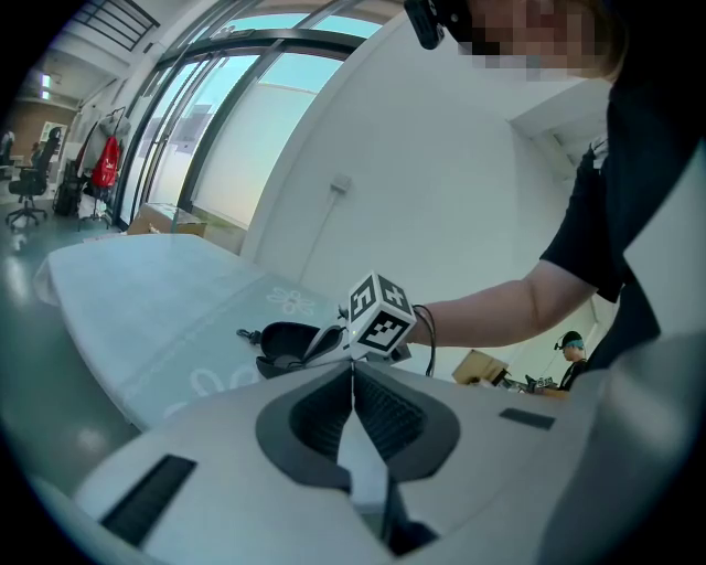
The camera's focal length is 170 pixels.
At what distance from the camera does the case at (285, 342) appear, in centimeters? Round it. 30 cm
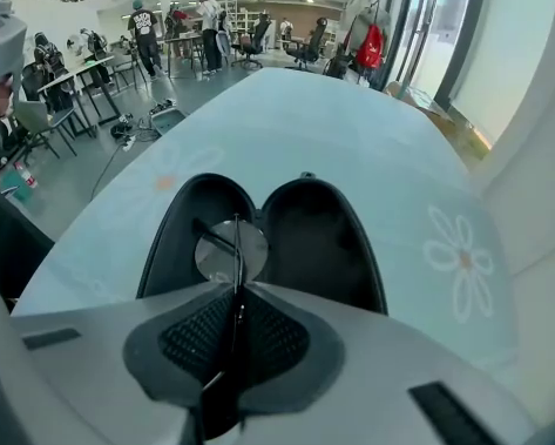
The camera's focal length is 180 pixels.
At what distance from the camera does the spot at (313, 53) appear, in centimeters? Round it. 231 cm
